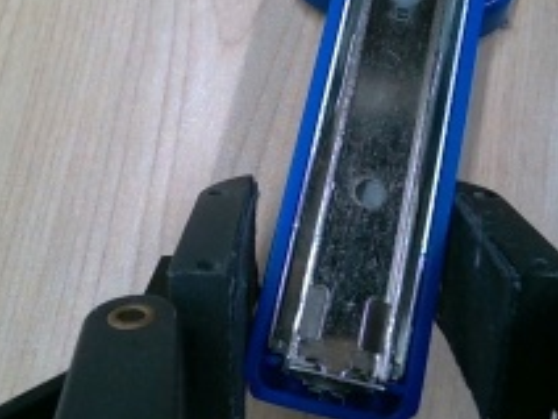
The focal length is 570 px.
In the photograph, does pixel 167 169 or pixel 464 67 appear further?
pixel 167 169

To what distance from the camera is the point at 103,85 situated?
0.131 meters

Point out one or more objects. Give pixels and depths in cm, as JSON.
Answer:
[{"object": "opened stapler lid", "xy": [375, 164], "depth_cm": 8.5}]

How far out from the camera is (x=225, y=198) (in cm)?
9.1

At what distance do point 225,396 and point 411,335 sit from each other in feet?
0.088

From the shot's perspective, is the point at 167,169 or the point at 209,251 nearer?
the point at 209,251

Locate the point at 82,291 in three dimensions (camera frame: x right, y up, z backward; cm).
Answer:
(-4.1, -1.7, -12.0)

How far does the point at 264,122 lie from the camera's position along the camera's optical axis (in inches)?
4.99

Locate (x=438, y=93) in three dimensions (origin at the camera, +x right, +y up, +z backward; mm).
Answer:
(24, 18, -87)

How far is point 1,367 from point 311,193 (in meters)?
0.079

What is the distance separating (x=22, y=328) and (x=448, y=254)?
8.8 centimetres

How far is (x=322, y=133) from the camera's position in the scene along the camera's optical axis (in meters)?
0.085

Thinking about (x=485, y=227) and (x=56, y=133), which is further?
(x=56, y=133)

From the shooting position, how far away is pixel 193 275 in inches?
2.84

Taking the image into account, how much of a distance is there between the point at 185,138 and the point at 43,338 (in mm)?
52

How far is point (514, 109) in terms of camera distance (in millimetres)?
125

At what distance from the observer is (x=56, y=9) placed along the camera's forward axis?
0.136 metres

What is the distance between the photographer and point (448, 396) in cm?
11.2
